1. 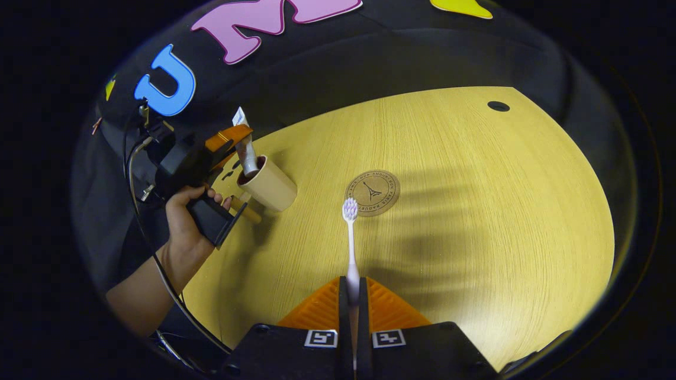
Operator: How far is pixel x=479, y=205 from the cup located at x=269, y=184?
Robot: 331 millimeters
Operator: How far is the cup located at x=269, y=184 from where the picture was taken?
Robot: 321 millimeters
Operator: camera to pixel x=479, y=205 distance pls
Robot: 200 millimeters
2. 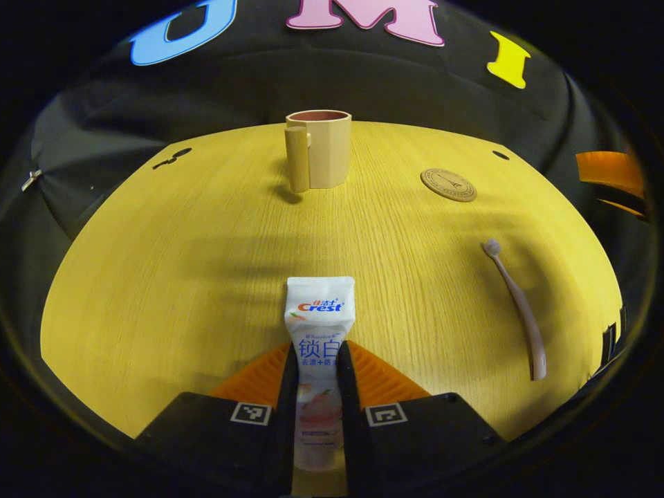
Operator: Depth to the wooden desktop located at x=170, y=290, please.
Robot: 165 millimeters
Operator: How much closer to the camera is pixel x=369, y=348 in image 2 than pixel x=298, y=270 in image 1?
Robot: 122 millimeters
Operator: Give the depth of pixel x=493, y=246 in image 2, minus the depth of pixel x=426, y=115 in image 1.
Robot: -171 millimeters
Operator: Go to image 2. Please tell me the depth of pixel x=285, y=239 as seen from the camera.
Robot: 207 millimeters
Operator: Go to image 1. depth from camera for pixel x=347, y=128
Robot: 453 millimeters
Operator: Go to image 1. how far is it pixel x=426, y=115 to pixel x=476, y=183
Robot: 228 millimeters
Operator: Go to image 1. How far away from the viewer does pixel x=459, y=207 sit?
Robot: 215 millimeters
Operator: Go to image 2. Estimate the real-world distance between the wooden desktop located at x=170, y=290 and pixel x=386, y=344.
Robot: 196 millimeters
